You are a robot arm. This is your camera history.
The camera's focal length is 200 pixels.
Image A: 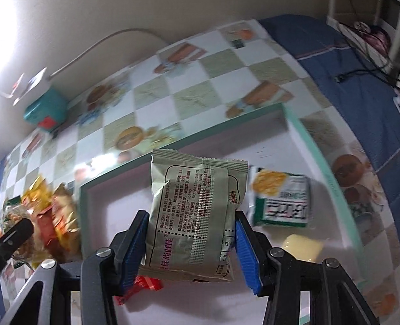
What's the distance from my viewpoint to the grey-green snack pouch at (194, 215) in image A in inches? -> 4.2
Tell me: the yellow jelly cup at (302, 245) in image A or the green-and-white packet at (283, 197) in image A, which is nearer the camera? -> yellow jelly cup
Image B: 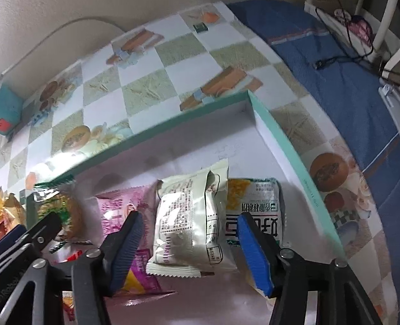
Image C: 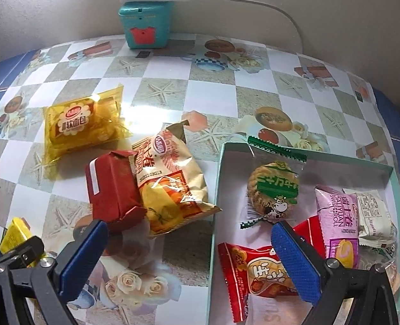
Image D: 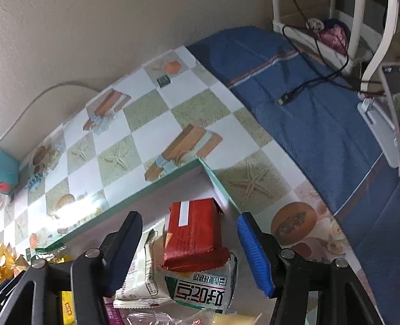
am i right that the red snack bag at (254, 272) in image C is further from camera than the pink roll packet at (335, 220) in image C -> Nope
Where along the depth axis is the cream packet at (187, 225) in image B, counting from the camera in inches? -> 4.9
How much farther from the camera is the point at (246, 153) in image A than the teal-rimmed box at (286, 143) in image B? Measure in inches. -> 2.8
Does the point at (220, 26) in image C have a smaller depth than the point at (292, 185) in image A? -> Nope
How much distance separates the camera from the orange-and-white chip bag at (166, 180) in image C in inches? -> 6.0
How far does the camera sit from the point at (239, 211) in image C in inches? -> 7.0
